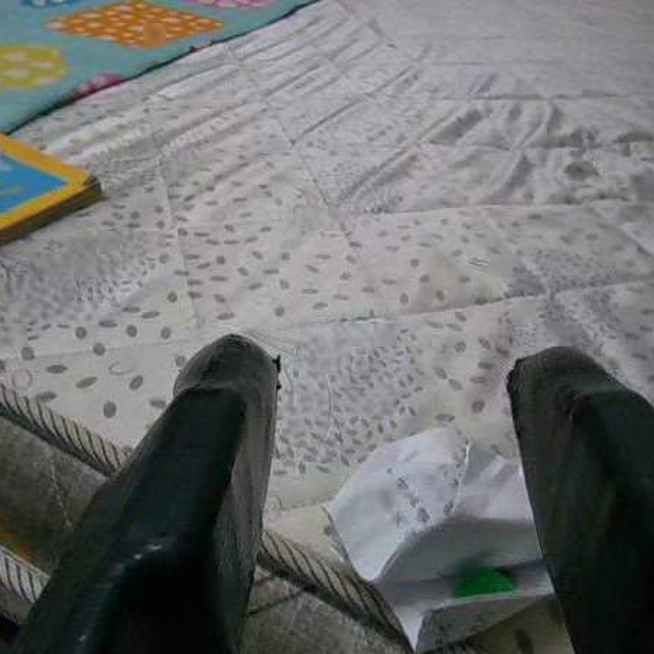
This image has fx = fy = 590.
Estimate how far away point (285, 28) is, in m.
0.66
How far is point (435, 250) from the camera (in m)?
0.36
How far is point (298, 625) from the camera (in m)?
0.20
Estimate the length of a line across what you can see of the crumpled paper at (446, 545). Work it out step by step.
Real span ≈ 7.6 cm
Opposite edges: (399, 440), (484, 629)
Apparent span = √((484 - 399)² + (629 - 440)²) = 207 px
